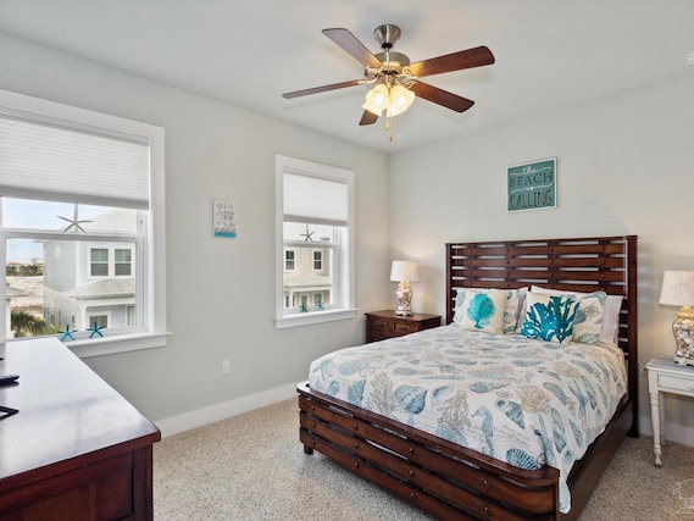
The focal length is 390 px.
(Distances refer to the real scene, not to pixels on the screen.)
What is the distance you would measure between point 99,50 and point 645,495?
13.9 feet

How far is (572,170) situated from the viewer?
3376 millimetres

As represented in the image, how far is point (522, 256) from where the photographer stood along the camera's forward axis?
143 inches

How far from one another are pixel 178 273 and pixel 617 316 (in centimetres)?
339

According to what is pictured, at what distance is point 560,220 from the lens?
136 inches

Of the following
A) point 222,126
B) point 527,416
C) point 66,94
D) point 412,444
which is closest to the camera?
point 527,416

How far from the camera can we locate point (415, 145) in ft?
14.7

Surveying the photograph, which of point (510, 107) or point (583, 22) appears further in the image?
point (510, 107)

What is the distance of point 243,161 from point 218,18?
135 centimetres

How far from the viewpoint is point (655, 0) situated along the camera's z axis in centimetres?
200

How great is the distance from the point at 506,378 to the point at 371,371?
29.5 inches

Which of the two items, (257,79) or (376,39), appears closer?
(376,39)

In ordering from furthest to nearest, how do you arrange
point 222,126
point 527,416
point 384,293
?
point 384,293 > point 222,126 > point 527,416

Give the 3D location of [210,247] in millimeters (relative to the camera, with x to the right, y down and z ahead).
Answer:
(-1126, -111, 3212)

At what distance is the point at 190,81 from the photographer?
2910 mm

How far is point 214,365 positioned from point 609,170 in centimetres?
365

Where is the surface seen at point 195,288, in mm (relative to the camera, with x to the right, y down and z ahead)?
(-1212, 225, 3125)

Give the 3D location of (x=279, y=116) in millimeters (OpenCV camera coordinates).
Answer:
(-622, -1336, 3607)

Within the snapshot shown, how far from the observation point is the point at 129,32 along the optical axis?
2.30m

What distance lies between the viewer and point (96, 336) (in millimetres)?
2731

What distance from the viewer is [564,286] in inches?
131

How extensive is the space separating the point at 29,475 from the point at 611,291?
3590 millimetres

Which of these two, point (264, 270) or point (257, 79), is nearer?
point (257, 79)
